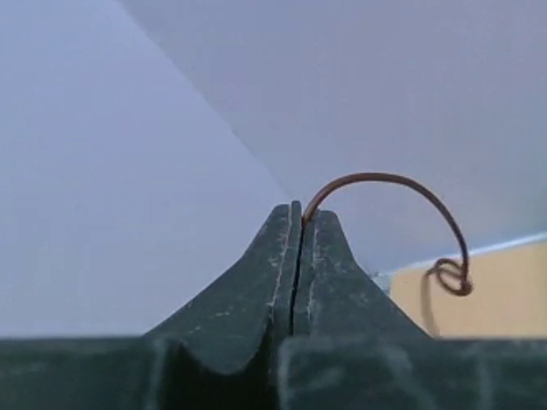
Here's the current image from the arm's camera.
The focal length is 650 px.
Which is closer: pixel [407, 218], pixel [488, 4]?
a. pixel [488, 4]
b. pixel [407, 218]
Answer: a
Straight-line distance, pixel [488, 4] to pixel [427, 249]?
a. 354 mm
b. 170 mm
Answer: a
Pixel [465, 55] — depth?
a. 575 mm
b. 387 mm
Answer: a
